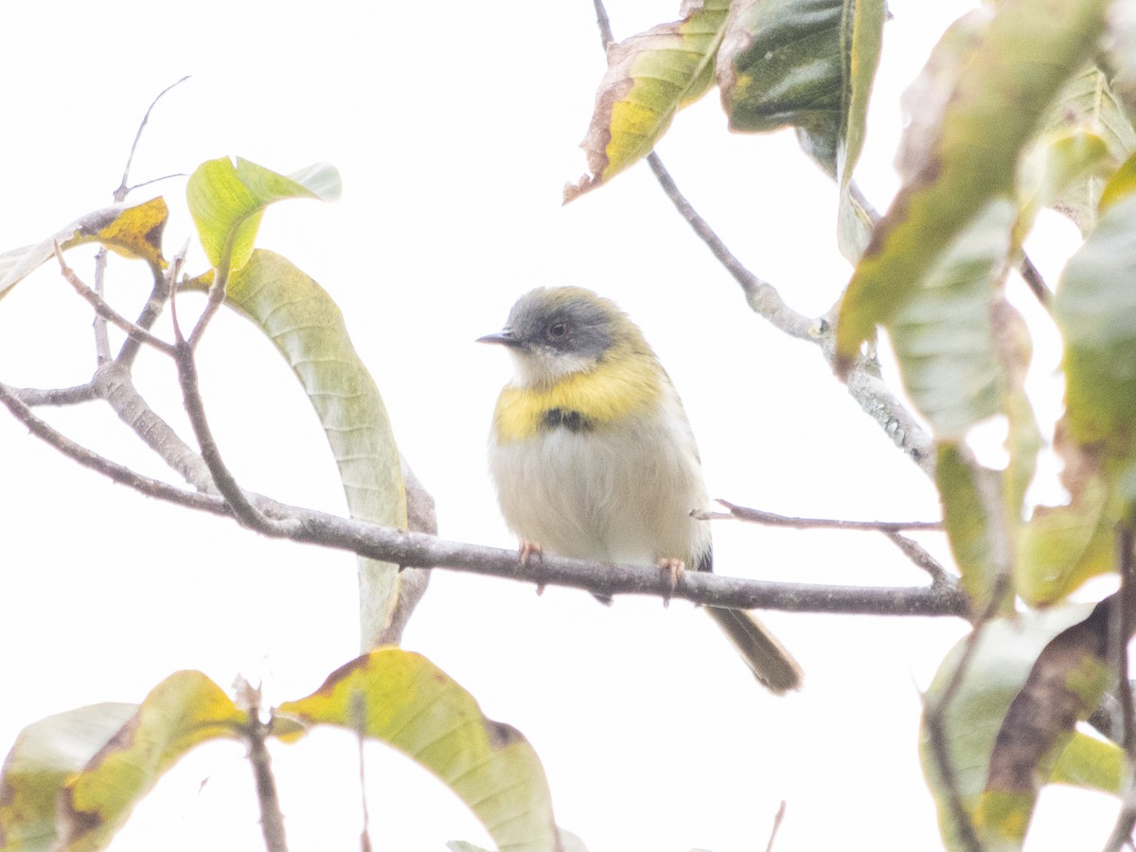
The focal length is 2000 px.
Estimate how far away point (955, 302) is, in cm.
34.2
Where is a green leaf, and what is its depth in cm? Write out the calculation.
Pixel: (335, 409)
Opposite edges: (271, 252), (382, 641)
Size in pixels = √((382 - 271)² + (641 - 252)²) = 405 px
True size ≈ 10.0 cm
Distance = focal length × true size / size in pixels = 2000 × 10.0 / 405 = 49.4 cm
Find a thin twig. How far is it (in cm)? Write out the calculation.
Pixel: (820, 523)
Opposite edges: (700, 516), (941, 527)
Size in pixels = √((941 - 700)² + (527 - 516)²) = 241 px
True size ≈ 5.5 cm
Distance = focal length × true size / size in pixels = 2000 × 5.5 / 241 = 45.6 cm
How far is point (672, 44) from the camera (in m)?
0.450
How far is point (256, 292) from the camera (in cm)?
49.2
